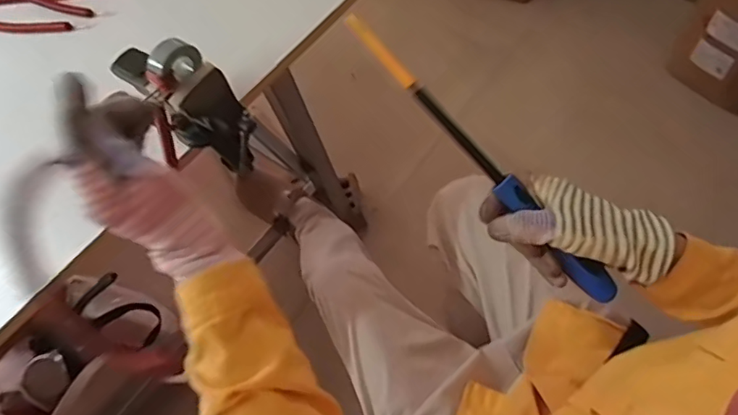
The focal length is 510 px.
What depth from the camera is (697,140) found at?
1.353 metres

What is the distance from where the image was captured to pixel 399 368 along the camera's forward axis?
61.7 centimetres

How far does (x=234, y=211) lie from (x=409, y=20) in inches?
33.85

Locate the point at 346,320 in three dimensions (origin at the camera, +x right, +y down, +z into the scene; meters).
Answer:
(-0.026, 0.143, 0.672)

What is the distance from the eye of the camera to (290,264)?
115.5cm

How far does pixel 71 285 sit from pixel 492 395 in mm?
796

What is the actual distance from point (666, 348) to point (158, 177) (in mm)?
381

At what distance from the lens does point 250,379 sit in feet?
1.232

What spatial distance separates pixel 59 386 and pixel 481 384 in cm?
70.2

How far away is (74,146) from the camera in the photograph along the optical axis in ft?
1.154

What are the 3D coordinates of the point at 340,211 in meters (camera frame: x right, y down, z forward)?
(-0.058, 0.007, 1.153)

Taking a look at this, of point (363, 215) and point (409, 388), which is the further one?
point (363, 215)

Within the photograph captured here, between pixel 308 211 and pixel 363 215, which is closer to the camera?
pixel 308 211

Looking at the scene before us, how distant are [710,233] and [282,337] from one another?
4.868 ft

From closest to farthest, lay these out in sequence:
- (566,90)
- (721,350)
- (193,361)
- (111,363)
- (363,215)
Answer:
(721,350) < (193,361) < (111,363) < (363,215) < (566,90)

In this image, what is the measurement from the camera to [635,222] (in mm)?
379

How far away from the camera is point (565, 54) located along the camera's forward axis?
1.536 m

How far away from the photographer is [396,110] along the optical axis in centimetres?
153.9

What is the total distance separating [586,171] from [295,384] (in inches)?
54.04

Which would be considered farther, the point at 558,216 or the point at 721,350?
the point at 558,216

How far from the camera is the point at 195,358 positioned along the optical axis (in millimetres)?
403

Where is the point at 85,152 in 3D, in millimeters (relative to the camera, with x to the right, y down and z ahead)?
(-180, -36, 355)

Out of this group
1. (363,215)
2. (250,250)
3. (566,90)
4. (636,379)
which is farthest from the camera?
(566,90)
